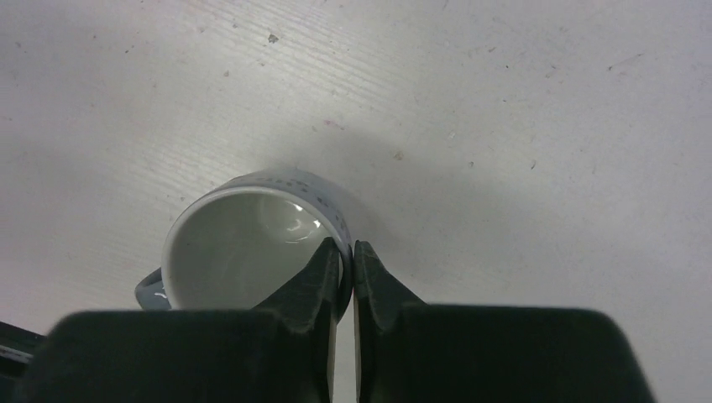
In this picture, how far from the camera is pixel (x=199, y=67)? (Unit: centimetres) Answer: Its depth is about 19.5 centimetres.
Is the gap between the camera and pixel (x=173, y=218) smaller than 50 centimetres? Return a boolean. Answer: True
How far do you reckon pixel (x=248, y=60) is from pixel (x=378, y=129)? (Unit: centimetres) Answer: I'd say 7.9 centimetres.
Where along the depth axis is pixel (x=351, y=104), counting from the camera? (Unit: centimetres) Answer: 20.3 centimetres.
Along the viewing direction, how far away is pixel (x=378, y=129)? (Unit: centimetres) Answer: Depth: 20.7 centimetres.
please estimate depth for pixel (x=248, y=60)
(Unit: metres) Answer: About 0.195 metres from the camera.
